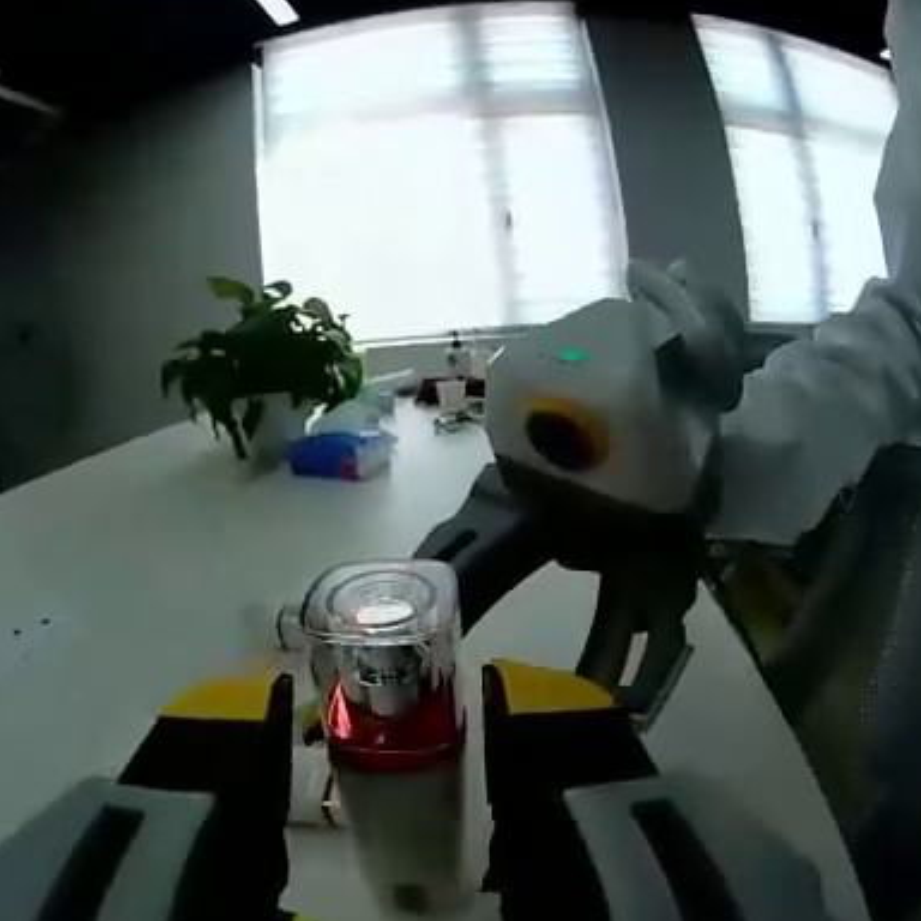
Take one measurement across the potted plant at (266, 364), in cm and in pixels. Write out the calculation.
Physical size ~ 29.3 cm
Endpoints: (228, 435), (301, 302)
Size in the image = sqrt((301 - 228)**2 + (435 - 302)**2) = 152 px
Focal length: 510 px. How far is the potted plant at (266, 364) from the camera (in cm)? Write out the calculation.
Distance = focal length * physical size / size in the image = 510 * 29.3 / 152 = 98.3 cm
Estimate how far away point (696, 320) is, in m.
0.119
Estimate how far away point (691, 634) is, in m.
0.308
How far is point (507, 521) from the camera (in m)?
0.181
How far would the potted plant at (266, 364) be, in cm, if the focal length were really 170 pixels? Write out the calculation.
Distance = focal length * physical size / size in the image = 170 * 29.3 / 152 = 32.8 cm
